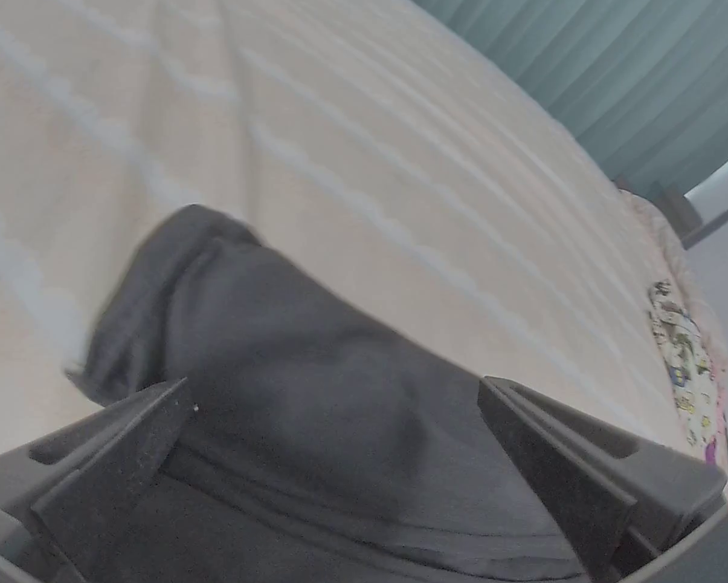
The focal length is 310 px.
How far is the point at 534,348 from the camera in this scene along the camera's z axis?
8.96 inches

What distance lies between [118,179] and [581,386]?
1.172ft

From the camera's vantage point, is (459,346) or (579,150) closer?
(459,346)

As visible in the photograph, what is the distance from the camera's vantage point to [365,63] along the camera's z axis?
29.5 centimetres

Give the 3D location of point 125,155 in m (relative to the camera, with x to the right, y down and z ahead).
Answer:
(-0.116, -0.062, 0.116)

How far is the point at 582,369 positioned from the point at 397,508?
9.22 inches

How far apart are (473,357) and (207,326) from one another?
0.15 m

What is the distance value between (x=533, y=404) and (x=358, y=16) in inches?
22.64

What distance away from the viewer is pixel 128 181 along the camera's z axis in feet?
0.38

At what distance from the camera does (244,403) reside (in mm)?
96

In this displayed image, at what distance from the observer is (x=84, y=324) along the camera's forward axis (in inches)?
3.48

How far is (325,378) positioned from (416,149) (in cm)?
22.2

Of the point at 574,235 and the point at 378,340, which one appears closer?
the point at 378,340

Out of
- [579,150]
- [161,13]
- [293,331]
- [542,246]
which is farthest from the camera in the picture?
[579,150]

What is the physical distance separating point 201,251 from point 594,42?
1664 mm

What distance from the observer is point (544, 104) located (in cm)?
118.9

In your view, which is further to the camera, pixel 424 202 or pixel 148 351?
pixel 424 202

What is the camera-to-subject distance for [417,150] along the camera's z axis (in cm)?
25.8

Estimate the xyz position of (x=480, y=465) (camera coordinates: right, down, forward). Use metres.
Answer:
(0.057, 0.086, 0.144)

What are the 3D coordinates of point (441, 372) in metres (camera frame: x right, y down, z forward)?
(0.039, 0.041, 0.158)

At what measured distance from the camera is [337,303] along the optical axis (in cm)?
13.6

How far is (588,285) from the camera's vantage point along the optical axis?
1.145 feet

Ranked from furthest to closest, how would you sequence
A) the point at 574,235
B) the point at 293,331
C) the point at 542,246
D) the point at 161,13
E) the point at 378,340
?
1. the point at 574,235
2. the point at 542,246
3. the point at 161,13
4. the point at 378,340
5. the point at 293,331
